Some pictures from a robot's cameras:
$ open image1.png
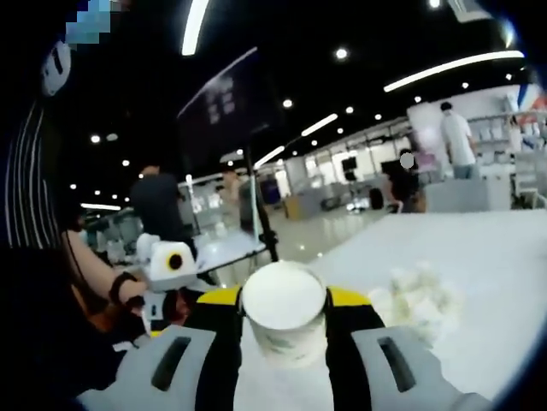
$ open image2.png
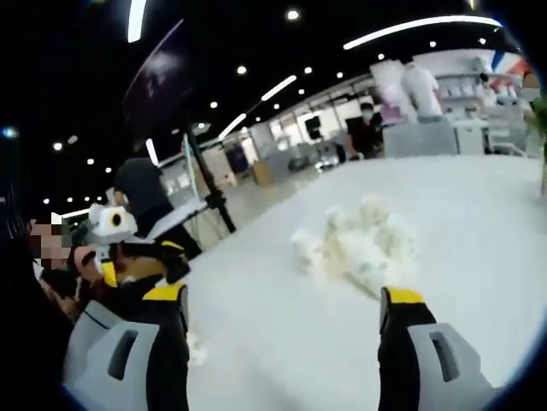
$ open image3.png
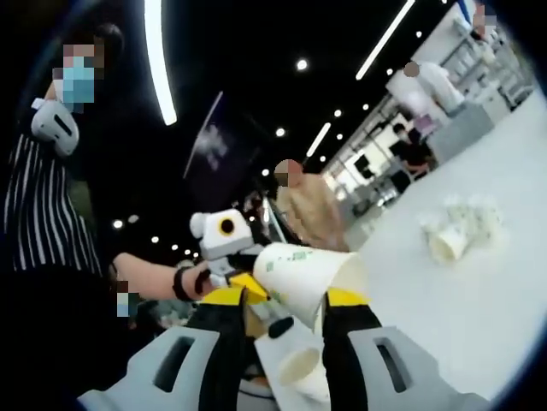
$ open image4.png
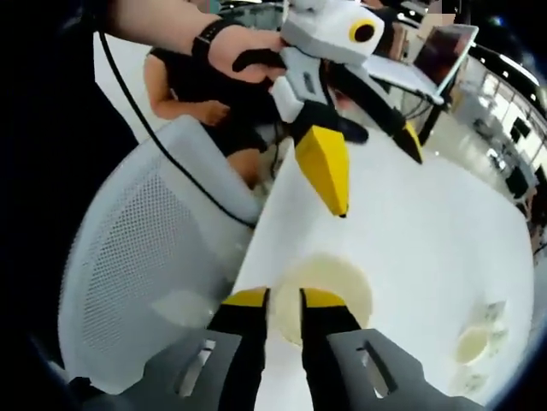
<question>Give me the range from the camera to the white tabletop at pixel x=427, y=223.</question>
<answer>0.25 m</answer>
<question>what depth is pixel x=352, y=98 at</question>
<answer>0.15 m</answer>
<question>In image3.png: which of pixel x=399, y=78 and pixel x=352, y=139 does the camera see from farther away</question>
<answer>Pixel x=352, y=139</answer>
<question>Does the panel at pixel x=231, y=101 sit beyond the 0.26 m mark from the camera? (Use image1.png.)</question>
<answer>Yep</answer>
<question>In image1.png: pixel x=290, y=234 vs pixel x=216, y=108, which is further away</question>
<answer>Pixel x=290, y=234</answer>
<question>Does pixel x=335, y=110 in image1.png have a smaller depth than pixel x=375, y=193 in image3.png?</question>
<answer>Yep</answer>
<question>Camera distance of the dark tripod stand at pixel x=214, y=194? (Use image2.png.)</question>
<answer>0.75 m</answer>
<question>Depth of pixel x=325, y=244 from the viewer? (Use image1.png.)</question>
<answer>3.16 m</answer>
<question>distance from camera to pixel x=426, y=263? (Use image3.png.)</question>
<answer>0.29 m</answer>
